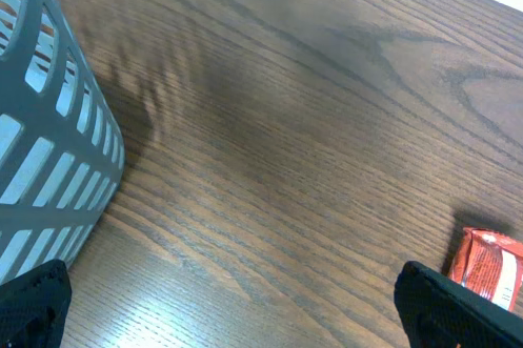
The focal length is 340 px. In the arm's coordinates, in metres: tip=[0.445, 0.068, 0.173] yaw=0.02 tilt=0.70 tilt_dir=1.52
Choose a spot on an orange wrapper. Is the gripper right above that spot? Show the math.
Orange wrapper: pixel (495, 260)
Going straight down, the gripper lands at: (216, 258)
Gap right in the image ≈ 0.201 m
Gap up in the image ≈ 0.000 m
Image right, in the arm's axes = (cos(yaw), sin(yaw)) = (cos(0.02), sin(0.02)) = (1.000, 0.020)
Image up, in the arm's axes = (-sin(yaw), cos(yaw)) = (-0.020, 1.000)
Move = gap right × image right + gap up × image up = 0.201 × (1.000, 0.020) + 0.000 × (-0.020, 1.000) = (0.201, 0.004) m
Goal = tip + move = (0.445, 0.068) + (0.201, 0.004) = (0.646, 0.072) m
Length of the move = √(0.201² + 0.004²) = 0.201 m
Lined up (within 0.02 m)? 0.201 ≥ 0.02, so no
